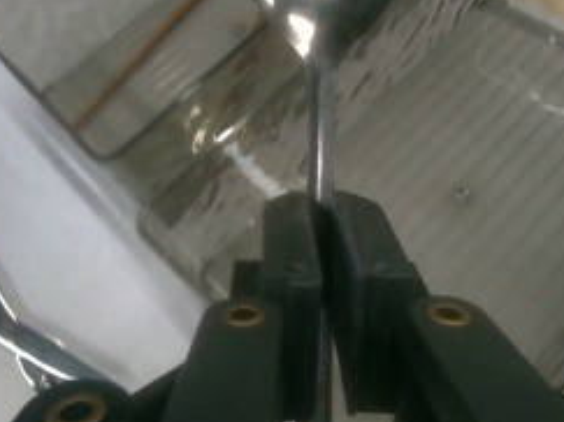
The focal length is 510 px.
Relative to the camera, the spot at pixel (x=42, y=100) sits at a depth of 30.8 cm.
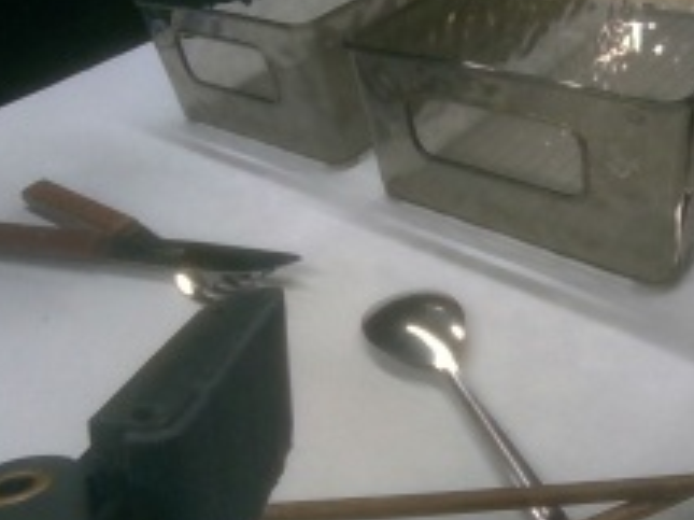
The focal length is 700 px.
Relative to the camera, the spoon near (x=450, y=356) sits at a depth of 24.9 cm.
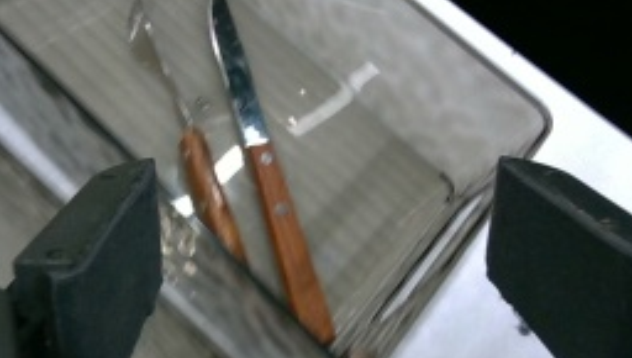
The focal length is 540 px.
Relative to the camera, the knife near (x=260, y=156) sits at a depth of 26.9 cm.
